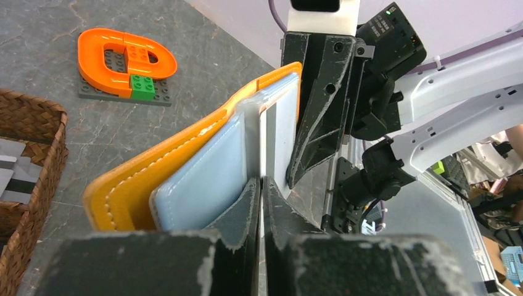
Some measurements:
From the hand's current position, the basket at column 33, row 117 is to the left.
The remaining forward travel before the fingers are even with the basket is 119 millimeters.
